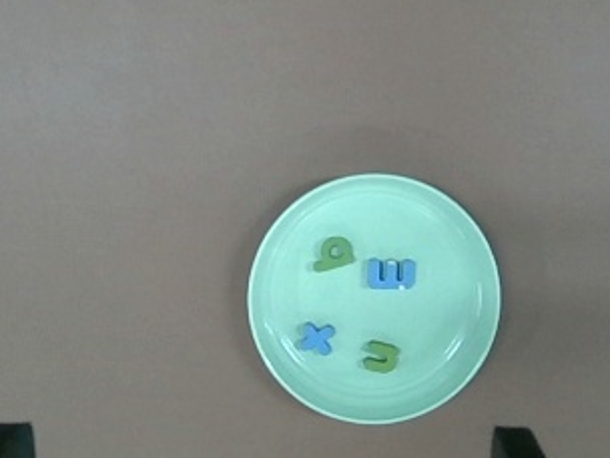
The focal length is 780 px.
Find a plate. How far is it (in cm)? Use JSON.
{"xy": [374, 290], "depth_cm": 63.5}
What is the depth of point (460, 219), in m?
0.616
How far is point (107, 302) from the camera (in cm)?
63.8
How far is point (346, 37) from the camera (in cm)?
63.2
